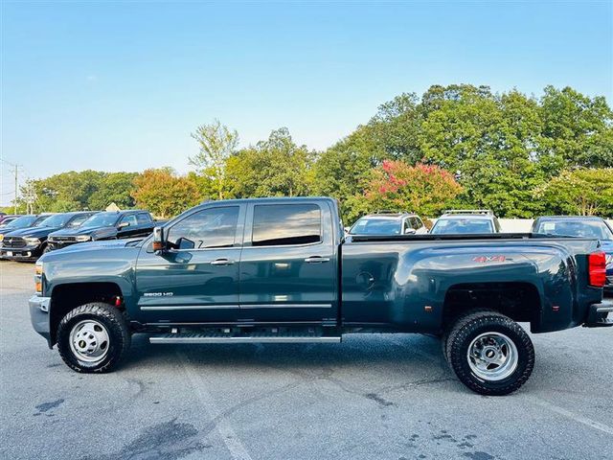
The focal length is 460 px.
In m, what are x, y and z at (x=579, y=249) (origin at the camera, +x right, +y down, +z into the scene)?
(2.91, 0.21, 4.84)

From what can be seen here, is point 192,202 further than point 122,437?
Yes

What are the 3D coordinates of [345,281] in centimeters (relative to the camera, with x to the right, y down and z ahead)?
(42, 55, 491)

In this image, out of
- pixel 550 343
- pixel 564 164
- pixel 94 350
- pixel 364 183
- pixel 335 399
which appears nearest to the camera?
pixel 335 399

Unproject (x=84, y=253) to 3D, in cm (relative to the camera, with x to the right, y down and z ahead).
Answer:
(-256, 27, 527)

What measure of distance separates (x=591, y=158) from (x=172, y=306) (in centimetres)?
3501

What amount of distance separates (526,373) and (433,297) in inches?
45.6

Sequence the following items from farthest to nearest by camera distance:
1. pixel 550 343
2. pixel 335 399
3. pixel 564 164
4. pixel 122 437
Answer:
1. pixel 564 164
2. pixel 550 343
3. pixel 335 399
4. pixel 122 437

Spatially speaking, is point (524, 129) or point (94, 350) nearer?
point (94, 350)

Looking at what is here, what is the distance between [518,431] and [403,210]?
23.7m

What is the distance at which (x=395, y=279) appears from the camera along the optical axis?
482 cm

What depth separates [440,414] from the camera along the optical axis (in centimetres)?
412

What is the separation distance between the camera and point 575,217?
11.0 m

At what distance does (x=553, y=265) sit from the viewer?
464 cm

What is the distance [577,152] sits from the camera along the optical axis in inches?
1280

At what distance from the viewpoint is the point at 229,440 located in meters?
3.65

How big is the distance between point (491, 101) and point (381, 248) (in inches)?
1524

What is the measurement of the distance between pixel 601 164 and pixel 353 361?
3340 centimetres

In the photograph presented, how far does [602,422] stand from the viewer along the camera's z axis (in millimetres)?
3906

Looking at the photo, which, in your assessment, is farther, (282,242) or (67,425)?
(282,242)

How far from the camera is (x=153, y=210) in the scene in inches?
1597

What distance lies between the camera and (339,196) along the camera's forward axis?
42.3 m

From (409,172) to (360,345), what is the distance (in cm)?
2171
